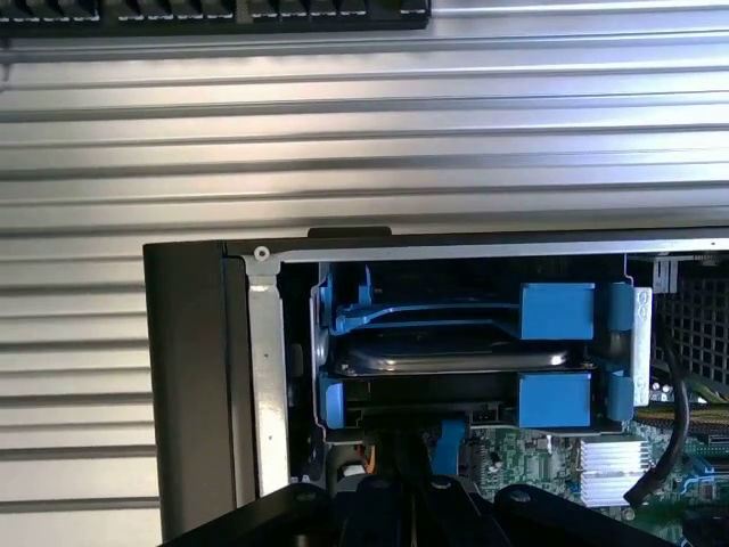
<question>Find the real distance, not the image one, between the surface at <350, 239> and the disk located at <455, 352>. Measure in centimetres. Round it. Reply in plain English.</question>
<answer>It comes to 6 centimeters.</answer>
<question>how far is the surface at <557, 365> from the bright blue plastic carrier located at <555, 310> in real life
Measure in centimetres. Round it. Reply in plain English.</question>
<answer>I'd say 2 centimeters.</answer>
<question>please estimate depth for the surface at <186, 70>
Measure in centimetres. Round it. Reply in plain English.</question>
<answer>About 31 centimeters.</answer>
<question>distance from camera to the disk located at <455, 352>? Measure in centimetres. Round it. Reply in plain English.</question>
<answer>It's roughly 17 centimeters from the lens.</answer>
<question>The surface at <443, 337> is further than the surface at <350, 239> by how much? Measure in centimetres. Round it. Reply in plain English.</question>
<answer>4 centimeters.</answer>
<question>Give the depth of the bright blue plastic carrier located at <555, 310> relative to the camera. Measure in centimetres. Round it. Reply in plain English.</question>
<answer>16 centimeters from the camera.</answer>
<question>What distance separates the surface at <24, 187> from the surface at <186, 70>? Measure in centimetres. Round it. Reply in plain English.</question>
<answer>The distance is about 14 centimeters.</answer>
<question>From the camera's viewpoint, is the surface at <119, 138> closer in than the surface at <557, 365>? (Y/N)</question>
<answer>N</answer>
